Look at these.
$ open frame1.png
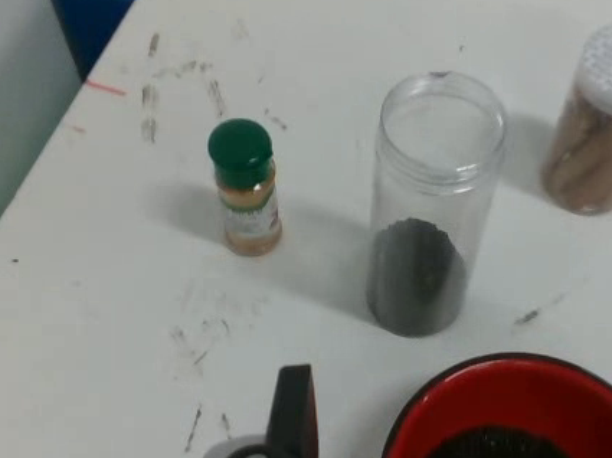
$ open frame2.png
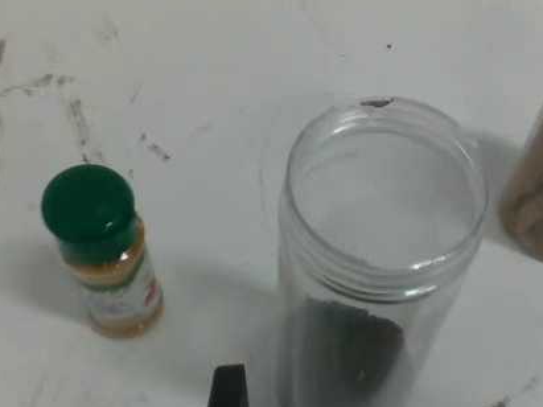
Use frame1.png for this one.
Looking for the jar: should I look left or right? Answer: right
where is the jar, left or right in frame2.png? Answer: right
